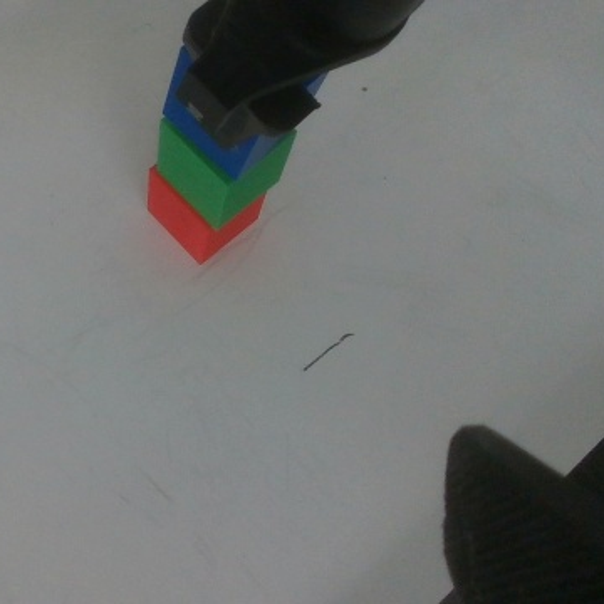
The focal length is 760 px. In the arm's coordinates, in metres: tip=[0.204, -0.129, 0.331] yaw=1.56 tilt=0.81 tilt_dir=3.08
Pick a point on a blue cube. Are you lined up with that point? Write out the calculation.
Blue cube: pixel (205, 140)
Where the gripper would land, going straight down: (190, 599)
Gap right in the image ≈ 0.011 m
Gap up in the image ≈ 0.187 m
Image right, in the arm's axes = (cos(yaw), sin(yaw)) = (cos(1.56), sin(1.56)) = (0.011, 1.000)
Image up, in the arm's axes = (-sin(yaw), cos(yaw)) = (-1.000, 0.011)
Move = gap right × image right + gap up × image up = 0.011 × (0.011, 1.000) + 0.187 × (-1.000, 0.011) = (-0.187, 0.013) m
Target = tip + move = (0.204, -0.129) + (-0.187, 0.013) = (0.017, -0.116) m
Distance to move = √((-0.187)² + 0.013²) = 0.187 m
Lined up (within 0.02 m)? 0.187 ≥ 0.02, so no
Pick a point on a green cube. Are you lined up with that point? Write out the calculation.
Green cube: pixel (208, 187)
Where the gripper would land, going straight down: (190, 599)
Gap right in the image ≈ 0.013 m
Gap up in the image ≈ 0.180 m
Image right, in the arm's axes = (cos(yaw), sin(yaw)) = (cos(1.56), sin(1.56)) = (0.011, 1.000)
Image up, in the arm's axes = (-sin(yaw), cos(yaw)) = (-1.000, 0.011)
Move = gap right × image right + gap up × image up = 0.013 × (0.011, 1.000) + 0.180 × (-1.000, 0.011) = (-0.180, 0.015) m
Target = tip + move = (0.204, -0.129) + (-0.180, 0.015) = (0.024, -0.114) m
Distance to move = √((-0.180)² + 0.015²) = 0.181 m
Lined up (within 0.02 m)? 0.181 ≥ 0.02, so no
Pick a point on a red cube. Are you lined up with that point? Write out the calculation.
Red cube: pixel (190, 229)
Where the gripper would land, going straight down: (190, 599)
Gap right in the image ≈ 0.006 m
Gap up in the image ≈ 0.191 m
Image right, in the arm's axes = (cos(yaw), sin(yaw)) = (cos(1.56), sin(1.56)) = (0.011, 1.000)
Image up, in the arm's axes = (-sin(yaw), cos(yaw)) = (-1.000, 0.011)
Move = gap right × image right + gap up × image up = 0.006 × (0.011, 1.000) + 0.191 × (-1.000, 0.011) = (-0.191, 0.008) m
Target = tip + move = (0.204, -0.129) + (-0.191, 0.008) = (0.013, -0.121) m
Distance to move = √((-0.191)² + 0.008²) = 0.191 m
Lined up (within 0.02 m)? 0.191 ≥ 0.02, so no
